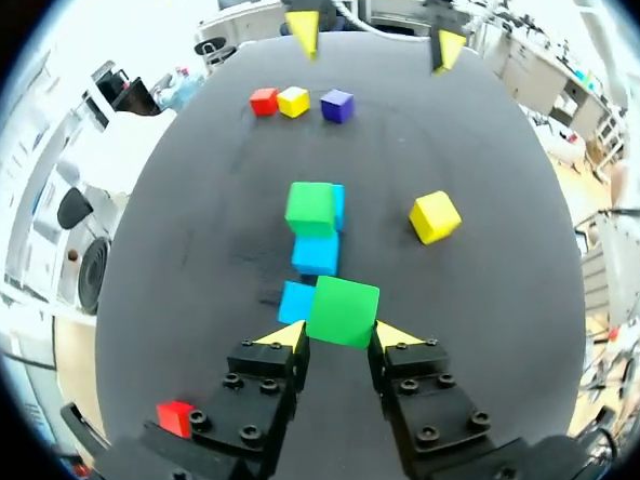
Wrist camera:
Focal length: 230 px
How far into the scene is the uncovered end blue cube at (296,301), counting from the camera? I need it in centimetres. The uncovered end blue cube at (296,301) sits about 16.0cm away.
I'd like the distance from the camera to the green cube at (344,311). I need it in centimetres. The green cube at (344,311) sits about 10.4cm away.
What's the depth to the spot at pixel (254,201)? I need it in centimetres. Maybe 23.4cm.
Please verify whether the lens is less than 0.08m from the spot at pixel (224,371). No.
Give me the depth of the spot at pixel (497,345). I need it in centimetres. Its depth is about 14.6cm.
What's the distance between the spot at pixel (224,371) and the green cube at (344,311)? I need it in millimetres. Straight line: 150mm.
